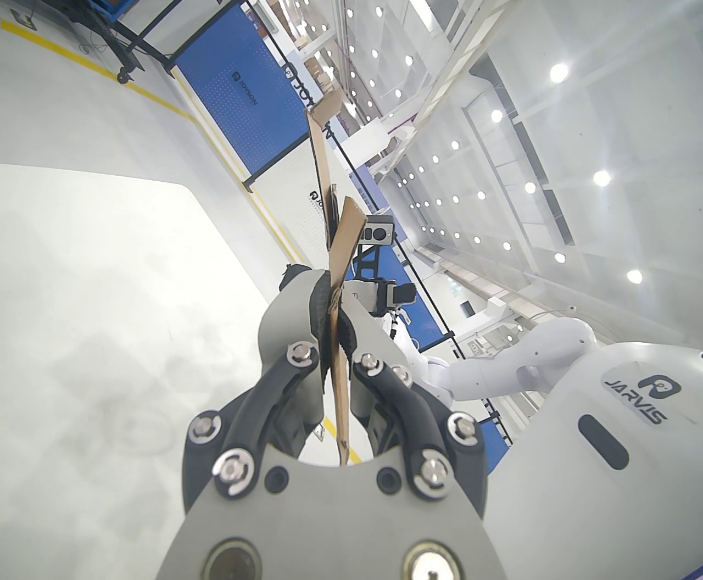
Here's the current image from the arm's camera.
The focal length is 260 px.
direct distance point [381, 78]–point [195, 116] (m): 5.35
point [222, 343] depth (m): 0.50
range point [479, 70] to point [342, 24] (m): 2.85
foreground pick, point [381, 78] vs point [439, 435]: point [439, 435]
